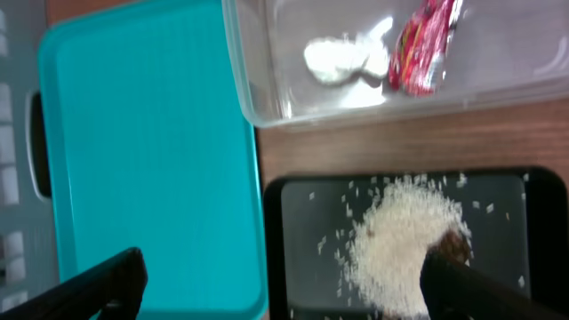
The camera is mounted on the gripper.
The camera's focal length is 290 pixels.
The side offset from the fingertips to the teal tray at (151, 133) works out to 17cm to the left.
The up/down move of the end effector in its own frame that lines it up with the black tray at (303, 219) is 13cm down.
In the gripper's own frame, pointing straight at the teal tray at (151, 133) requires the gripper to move down.
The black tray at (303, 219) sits 24cm from the gripper's fingertips.
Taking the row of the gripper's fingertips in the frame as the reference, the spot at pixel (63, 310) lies below it.
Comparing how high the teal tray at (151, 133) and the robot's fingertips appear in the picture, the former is higher.
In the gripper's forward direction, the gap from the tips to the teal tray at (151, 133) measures 29cm.
